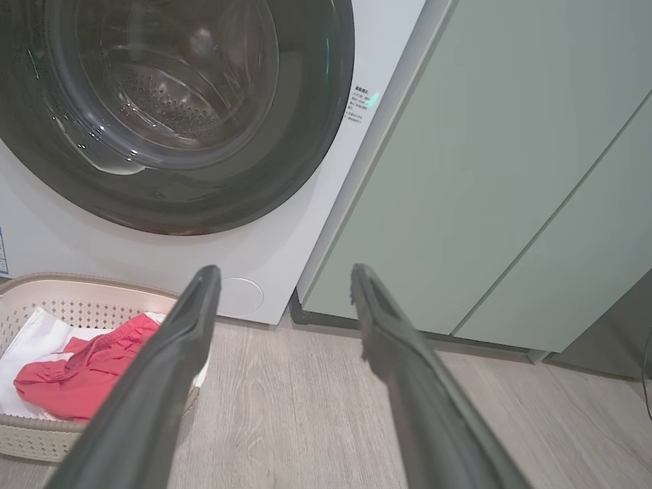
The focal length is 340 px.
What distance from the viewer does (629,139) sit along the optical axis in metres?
0.633

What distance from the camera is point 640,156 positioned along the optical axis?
660 millimetres

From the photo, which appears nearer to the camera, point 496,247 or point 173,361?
point 173,361

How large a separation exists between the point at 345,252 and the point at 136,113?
0.429 metres

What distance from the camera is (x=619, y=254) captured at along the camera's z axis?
0.823 metres

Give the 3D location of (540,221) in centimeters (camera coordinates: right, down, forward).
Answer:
(43.3, -4.6, 71.3)

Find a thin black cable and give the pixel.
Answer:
(644, 367)

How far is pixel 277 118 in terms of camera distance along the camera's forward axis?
467 millimetres

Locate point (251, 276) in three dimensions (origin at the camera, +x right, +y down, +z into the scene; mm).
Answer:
(-146, 62, 651)

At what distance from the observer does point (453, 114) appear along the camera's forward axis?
53.6 centimetres

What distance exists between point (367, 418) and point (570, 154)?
62.3 centimetres

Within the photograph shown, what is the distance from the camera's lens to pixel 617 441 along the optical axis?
940 mm

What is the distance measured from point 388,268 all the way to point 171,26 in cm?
55.7

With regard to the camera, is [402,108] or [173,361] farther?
[402,108]

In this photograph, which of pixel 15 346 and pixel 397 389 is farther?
pixel 15 346

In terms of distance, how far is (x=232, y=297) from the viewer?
67.7 centimetres

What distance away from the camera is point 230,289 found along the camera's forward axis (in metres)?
0.663

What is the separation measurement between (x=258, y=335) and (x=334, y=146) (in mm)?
445
